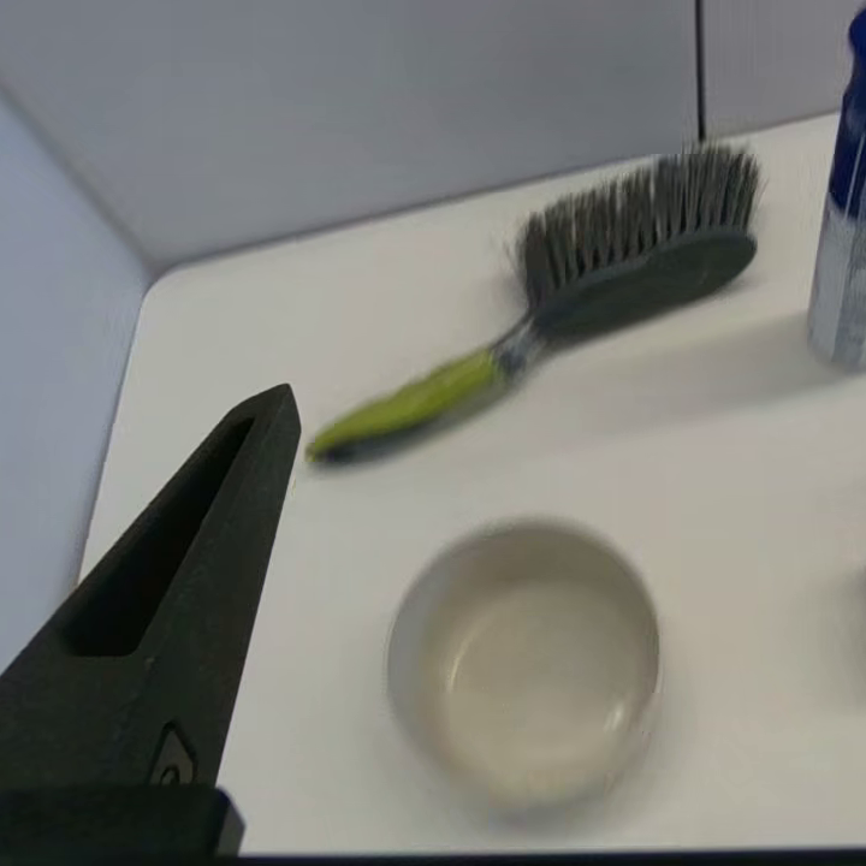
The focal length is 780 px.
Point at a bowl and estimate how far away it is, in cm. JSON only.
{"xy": [527, 662], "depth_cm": 35.6}
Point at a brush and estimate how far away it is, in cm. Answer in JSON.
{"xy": [599, 283], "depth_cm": 42.5}
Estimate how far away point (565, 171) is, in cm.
54.1
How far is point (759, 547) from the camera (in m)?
0.369
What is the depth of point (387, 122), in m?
0.494
